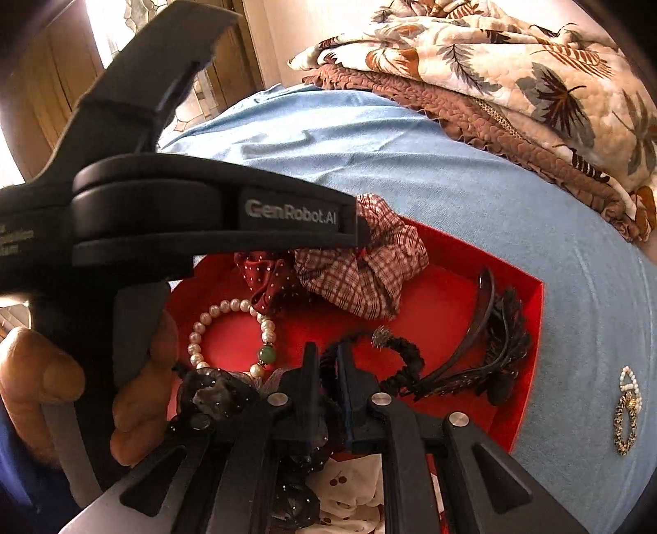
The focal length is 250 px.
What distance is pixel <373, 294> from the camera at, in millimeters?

The distance between the lens and pixel <373, 294> is 153 millimeters.

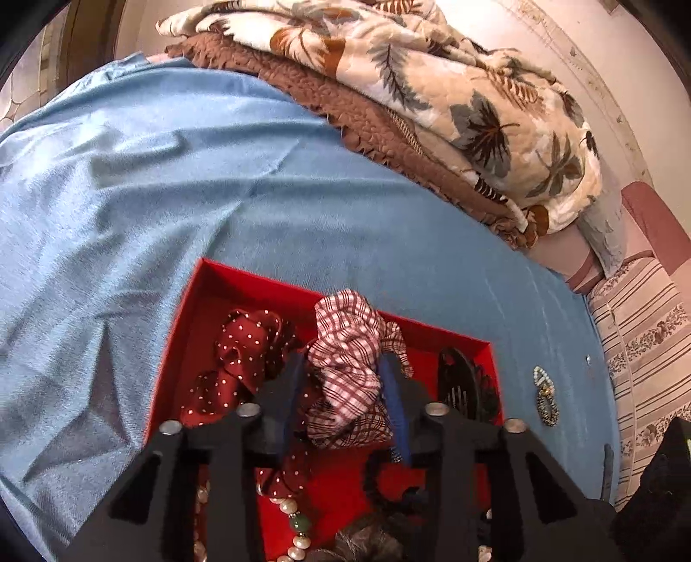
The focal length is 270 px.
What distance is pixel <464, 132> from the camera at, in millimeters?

The distance between the lens and pixel <464, 132> is 305 millimeters.

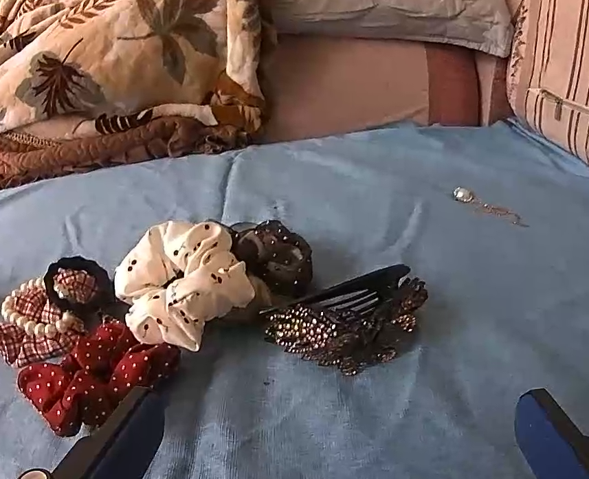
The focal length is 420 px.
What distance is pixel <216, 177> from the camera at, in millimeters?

The distance between the lens and pixel <216, 177> is 484 millimeters.

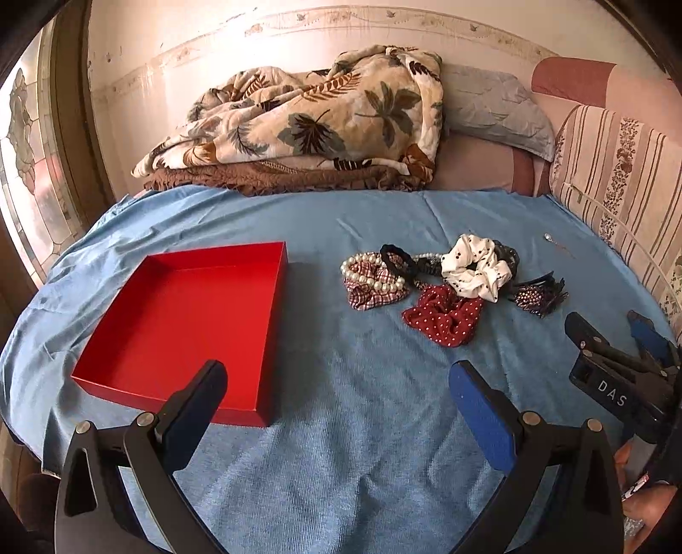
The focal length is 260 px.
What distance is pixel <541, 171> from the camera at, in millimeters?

The distance between the lens and pixel <541, 171> is 546 millimeters.

